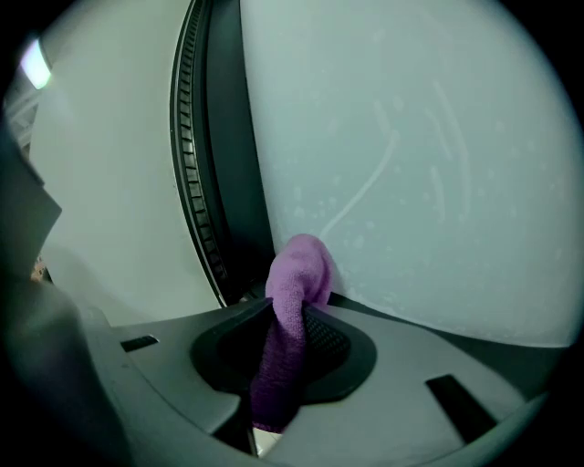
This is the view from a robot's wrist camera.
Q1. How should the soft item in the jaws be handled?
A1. Keep a firm grip on its middle so it doesn't slip out, and press it gently against the surface.

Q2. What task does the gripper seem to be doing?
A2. It seems to be wiping down a pale, marked surface.

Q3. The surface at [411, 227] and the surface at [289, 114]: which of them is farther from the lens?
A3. surface at [289, 114]

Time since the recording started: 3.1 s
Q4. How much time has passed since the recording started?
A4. 3.1 seconds

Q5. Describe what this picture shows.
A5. A gripper holds a purple cloth near a pale surface with streaks and spots, next to a dark strip with a ridged edge.

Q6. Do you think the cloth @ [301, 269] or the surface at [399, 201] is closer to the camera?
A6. surface at [399, 201]

